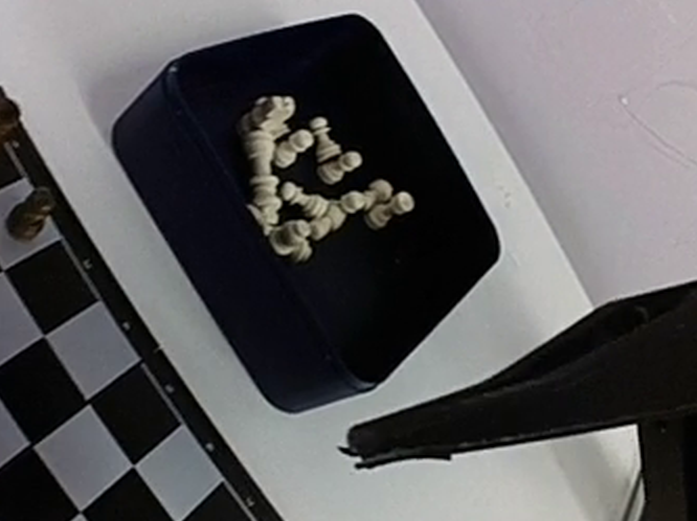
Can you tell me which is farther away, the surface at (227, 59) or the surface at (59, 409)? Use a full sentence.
Checking the surface at (227, 59) against the surface at (59, 409), the farther from the camera turns out to be the surface at (227, 59).
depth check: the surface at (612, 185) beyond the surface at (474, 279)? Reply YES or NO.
YES
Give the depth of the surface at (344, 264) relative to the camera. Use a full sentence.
The surface at (344, 264) lies at roughly 430 mm from the camera.
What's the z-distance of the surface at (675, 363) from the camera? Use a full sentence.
Looking through the camera, the surface at (675, 363) is about 107 mm away.
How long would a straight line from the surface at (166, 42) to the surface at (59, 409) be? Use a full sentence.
The straight-line distance between the surface at (166, 42) and the surface at (59, 409) is 226 mm.
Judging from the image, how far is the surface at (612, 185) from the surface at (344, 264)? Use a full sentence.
Between the surface at (612, 185) and the surface at (344, 264), the distance is 324 mm.
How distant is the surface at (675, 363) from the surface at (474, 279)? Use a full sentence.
The vector from the surface at (474, 279) to the surface at (675, 363) has a length of 315 mm.
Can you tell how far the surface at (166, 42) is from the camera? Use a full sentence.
The camera sees the surface at (166, 42) at a depth of 394 mm.
